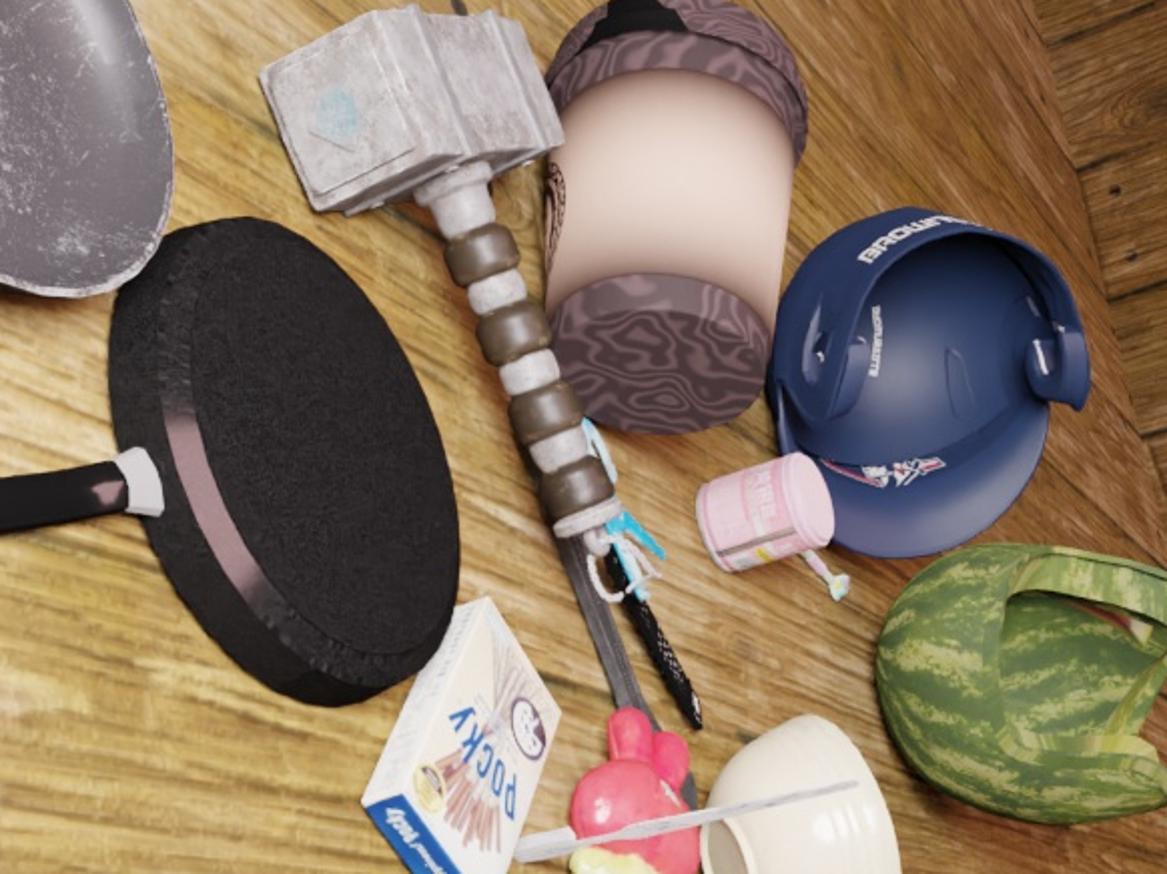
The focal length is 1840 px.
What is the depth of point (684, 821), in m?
0.896
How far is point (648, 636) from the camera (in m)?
1.112
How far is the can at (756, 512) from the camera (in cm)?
126.7
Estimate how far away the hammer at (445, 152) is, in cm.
97.5
